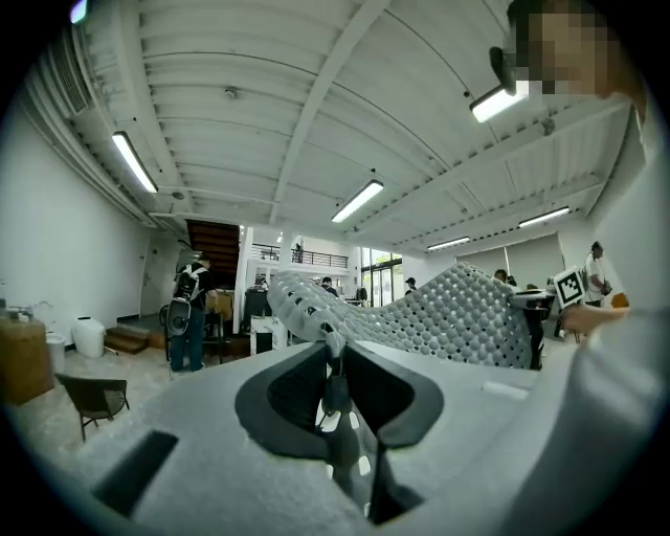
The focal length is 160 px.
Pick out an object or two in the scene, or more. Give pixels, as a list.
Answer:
- mat (461, 313)

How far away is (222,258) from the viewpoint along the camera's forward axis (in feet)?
11.414

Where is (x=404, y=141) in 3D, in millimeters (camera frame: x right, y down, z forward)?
(795, -1370, 1412)

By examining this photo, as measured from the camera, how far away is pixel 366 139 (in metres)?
1.443

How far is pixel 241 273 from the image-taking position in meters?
2.957

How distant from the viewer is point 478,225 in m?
2.713

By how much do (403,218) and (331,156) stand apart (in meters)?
2.134

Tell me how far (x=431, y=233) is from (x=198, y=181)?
17.066 ft

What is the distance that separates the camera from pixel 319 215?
10.267ft

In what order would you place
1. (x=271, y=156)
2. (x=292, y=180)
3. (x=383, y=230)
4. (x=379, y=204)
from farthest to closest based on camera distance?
(x=383, y=230)
(x=379, y=204)
(x=292, y=180)
(x=271, y=156)

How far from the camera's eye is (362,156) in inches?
66.25

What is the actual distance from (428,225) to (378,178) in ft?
6.955

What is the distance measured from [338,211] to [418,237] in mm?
2833

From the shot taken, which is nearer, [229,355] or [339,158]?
[339,158]

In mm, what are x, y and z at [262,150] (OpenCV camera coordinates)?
(-844, -1360, 1544)

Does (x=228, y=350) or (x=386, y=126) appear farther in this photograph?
(x=228, y=350)

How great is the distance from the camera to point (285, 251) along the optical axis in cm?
319.1

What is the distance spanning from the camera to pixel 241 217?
2773mm
